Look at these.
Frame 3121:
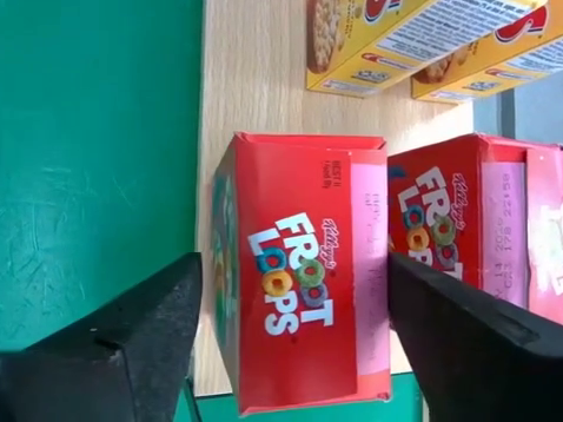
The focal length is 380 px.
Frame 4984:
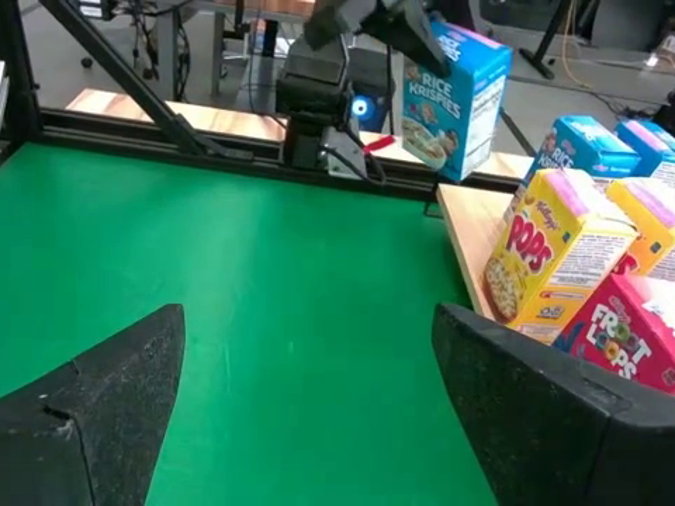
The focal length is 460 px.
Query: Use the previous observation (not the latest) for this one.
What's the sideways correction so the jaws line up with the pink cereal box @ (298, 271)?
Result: left 0.3 cm
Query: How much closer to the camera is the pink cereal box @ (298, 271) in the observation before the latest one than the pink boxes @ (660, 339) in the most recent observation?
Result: 13.5 cm
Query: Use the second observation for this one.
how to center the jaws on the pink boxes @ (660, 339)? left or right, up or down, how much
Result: right 17.9 cm and down 6.5 cm
